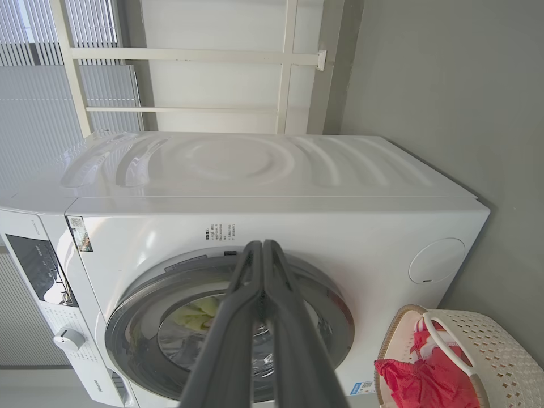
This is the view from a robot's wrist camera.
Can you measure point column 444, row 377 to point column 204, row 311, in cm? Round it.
Close to 39 cm.
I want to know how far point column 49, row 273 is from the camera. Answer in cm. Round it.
It's 43 cm away.
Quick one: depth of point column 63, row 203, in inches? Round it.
I'd estimate 15 in.
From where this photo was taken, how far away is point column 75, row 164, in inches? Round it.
That's 20 in.
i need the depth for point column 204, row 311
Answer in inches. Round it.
Point column 204, row 311 sits about 20 in away.
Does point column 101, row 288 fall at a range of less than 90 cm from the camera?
Yes.
